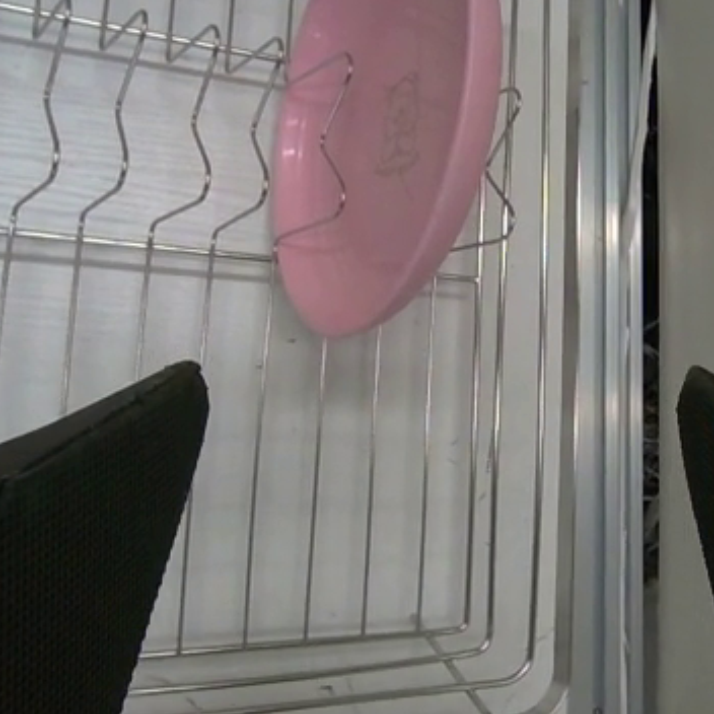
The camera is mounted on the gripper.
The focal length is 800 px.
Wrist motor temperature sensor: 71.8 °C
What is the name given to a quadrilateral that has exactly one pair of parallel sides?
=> A trapezium, or trapezoid
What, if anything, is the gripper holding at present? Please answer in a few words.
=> Nothing
Along the approach vector, what's the offset from the TCP to the rack located at x=29, y=232 in cm?
=> 18.4 cm.
Which way is the rack located at x=29, y=232 from the gripper, left or right?
=> Left.
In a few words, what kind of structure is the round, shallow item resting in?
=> A metal wire rack
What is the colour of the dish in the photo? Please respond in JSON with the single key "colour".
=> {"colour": "pink"}
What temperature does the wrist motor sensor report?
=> The wrist motor sensor reports a temperature of 71.8 °C.
